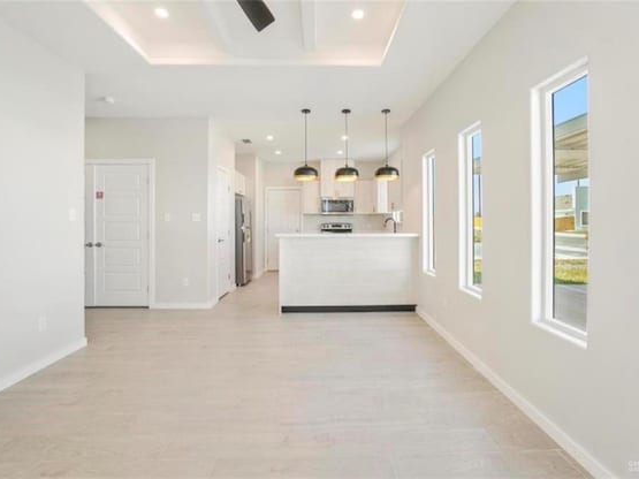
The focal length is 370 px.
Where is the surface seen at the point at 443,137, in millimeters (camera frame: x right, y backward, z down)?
(1302, -3858, -1065)

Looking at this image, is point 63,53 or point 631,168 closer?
point 631,168

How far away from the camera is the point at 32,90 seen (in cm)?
301

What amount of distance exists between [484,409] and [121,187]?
517 cm

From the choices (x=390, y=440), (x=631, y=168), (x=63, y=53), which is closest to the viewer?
(x=631, y=168)

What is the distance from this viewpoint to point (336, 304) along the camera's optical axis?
4.99 meters

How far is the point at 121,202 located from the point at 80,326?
87.8 inches

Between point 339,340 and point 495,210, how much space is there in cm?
196

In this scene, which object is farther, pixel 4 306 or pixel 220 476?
pixel 4 306

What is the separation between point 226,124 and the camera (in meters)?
5.81

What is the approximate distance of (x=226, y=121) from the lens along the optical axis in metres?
5.49

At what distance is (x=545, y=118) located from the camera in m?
2.24

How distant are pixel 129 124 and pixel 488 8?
4693 mm

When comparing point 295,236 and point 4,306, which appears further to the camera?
point 295,236

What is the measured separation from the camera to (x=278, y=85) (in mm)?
3965

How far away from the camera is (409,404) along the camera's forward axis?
7.89 ft

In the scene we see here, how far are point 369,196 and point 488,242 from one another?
608 cm

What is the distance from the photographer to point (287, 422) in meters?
2.23

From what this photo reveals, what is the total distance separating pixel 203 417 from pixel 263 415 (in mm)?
364

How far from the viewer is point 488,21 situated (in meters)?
2.66

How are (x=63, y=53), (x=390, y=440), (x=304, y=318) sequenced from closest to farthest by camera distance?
(x=390, y=440) < (x=63, y=53) < (x=304, y=318)

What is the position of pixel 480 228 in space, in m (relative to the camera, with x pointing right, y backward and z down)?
(1.37, -3.14, -0.09)

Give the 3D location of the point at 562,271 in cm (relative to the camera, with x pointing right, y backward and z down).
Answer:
(143, -216, 19)
